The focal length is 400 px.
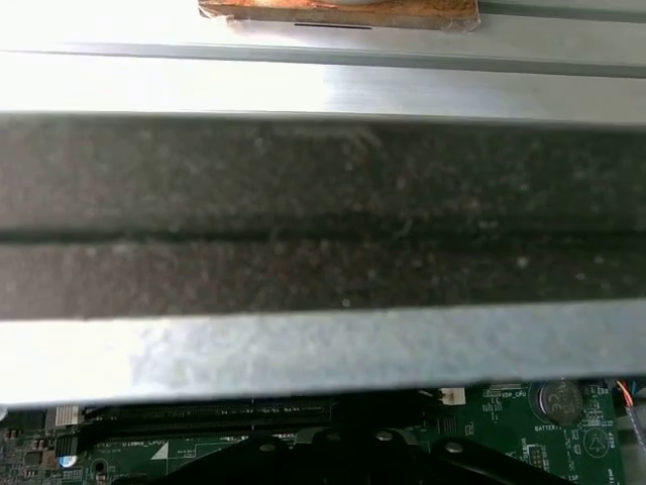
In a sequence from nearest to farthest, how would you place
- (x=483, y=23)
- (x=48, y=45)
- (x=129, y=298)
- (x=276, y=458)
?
(x=129, y=298) < (x=276, y=458) < (x=48, y=45) < (x=483, y=23)

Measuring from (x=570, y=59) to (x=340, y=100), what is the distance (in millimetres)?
148

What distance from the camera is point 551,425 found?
17.7cm

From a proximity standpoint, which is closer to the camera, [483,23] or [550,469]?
[550,469]

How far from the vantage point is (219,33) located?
21.8 cm

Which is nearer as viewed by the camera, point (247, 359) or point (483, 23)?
point (247, 359)

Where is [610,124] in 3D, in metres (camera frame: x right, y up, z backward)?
(0.173, 0.074, -0.238)

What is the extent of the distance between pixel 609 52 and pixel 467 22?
0.315 feet

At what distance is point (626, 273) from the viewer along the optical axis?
3.0 centimetres

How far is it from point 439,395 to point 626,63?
242mm

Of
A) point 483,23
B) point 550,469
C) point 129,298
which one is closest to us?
point 129,298

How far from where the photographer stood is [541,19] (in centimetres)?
24.5

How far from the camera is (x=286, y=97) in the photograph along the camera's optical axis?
0.715ft

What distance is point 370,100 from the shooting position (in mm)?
223

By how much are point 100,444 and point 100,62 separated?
186 millimetres

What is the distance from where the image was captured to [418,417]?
16.8 cm

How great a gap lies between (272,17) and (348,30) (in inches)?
1.72

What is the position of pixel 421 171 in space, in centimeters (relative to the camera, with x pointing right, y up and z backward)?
(0.7, 0.5, -2.8)

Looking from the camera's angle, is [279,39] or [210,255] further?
[279,39]

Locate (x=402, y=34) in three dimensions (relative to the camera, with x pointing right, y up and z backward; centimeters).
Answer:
(4.7, 12.4, -23.1)

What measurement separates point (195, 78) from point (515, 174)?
22.0 cm

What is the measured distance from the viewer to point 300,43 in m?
0.223

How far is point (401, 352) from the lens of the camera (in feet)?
0.088
